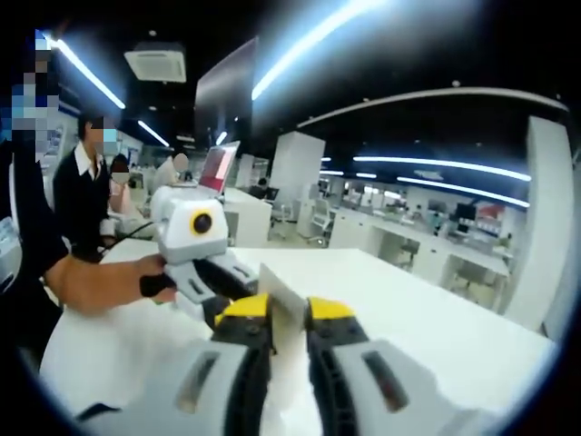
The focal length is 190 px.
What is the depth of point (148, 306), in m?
0.278
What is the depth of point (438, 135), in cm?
264.9
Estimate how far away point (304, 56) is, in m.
1.864
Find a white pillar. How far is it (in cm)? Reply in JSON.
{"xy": [300, 152], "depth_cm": 504.9}
